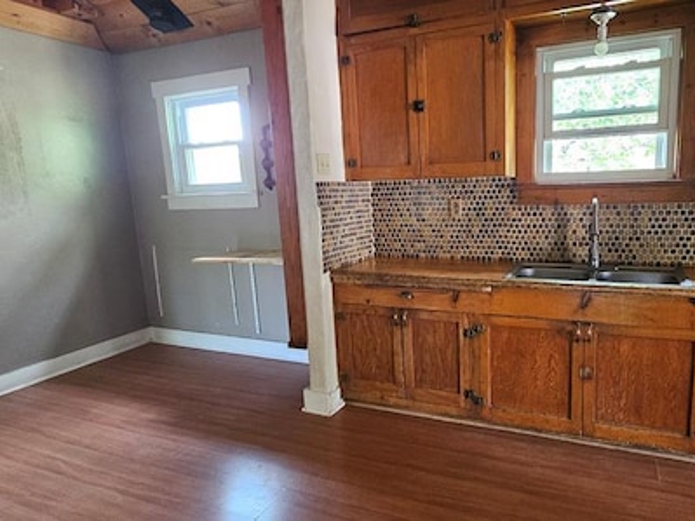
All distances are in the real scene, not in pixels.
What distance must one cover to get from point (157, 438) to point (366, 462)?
118 cm

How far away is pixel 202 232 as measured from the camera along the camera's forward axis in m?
4.00

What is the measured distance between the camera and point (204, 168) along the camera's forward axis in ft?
13.0

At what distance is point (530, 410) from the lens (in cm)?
229

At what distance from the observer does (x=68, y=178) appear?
392cm

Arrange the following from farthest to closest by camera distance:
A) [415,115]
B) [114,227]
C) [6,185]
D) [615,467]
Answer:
[114,227] → [6,185] → [415,115] → [615,467]

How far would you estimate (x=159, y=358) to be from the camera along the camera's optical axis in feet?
13.2

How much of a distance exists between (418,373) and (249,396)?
1.16 m

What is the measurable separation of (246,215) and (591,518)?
9.72 feet

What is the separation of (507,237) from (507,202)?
0.67 feet

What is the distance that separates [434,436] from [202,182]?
2701 millimetres

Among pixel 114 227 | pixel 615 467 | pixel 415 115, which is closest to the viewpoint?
pixel 615 467

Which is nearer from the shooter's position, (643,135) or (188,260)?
(643,135)

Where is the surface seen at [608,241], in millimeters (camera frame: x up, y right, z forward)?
(105, 1431, 2422)

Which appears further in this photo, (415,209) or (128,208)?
(128,208)

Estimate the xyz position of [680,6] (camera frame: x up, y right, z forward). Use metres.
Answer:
(1.23, 1.60, 2.08)

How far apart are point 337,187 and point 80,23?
2.50 meters

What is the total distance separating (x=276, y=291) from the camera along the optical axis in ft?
12.2

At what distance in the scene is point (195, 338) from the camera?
4200 mm

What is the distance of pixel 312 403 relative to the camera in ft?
9.30

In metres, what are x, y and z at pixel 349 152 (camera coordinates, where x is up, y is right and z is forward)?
(0.63, 0.03, 2.82)

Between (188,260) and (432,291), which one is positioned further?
(188,260)

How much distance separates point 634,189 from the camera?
229cm
